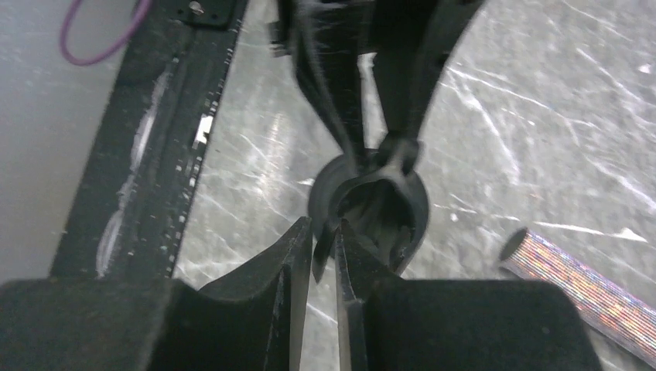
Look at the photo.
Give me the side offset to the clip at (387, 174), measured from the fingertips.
2.8 centimetres right

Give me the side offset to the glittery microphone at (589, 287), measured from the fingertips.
21.2 centimetres right

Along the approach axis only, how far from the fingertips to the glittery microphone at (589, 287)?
2.9 centimetres

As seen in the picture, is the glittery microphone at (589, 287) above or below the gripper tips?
below

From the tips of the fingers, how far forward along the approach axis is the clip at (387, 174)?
1.0 centimetres

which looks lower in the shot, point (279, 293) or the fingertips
point (279, 293)

